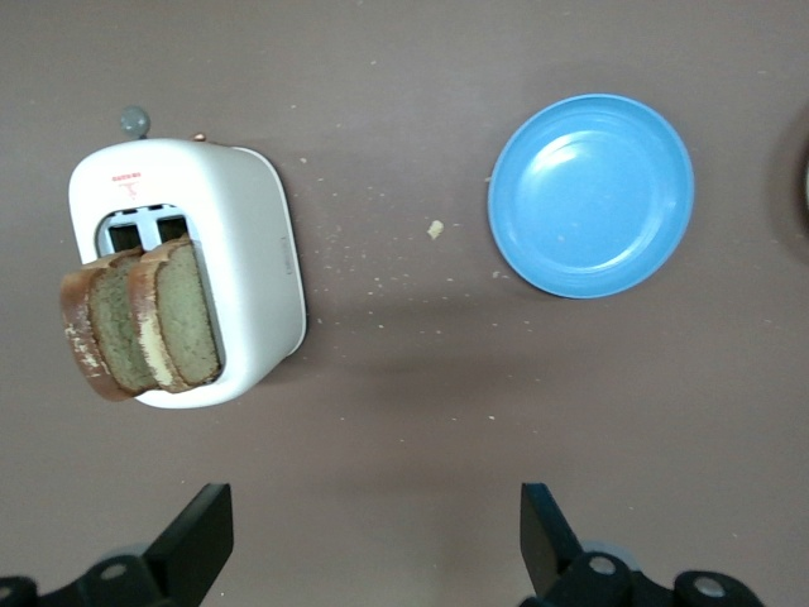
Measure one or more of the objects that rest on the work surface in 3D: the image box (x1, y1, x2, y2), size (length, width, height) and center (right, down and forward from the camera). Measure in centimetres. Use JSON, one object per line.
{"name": "blue plate", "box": [489, 95, 694, 298], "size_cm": [19.4, 19.2, 2.2], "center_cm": [18.5, -10.5, 49.7]}

